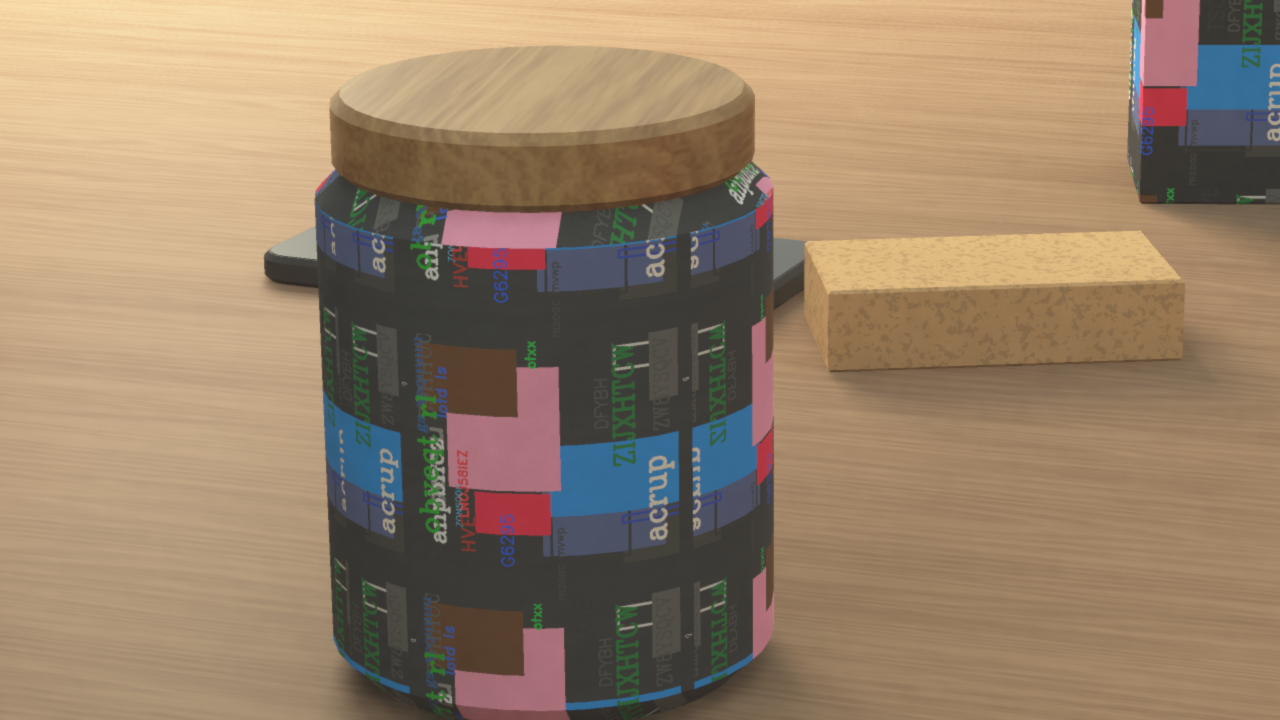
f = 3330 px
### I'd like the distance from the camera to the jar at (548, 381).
About 60.7 centimetres.

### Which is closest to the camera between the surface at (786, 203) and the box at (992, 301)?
The box at (992, 301).

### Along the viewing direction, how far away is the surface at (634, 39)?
About 125.2 centimetres.

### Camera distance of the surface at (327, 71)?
About 120.5 centimetres.

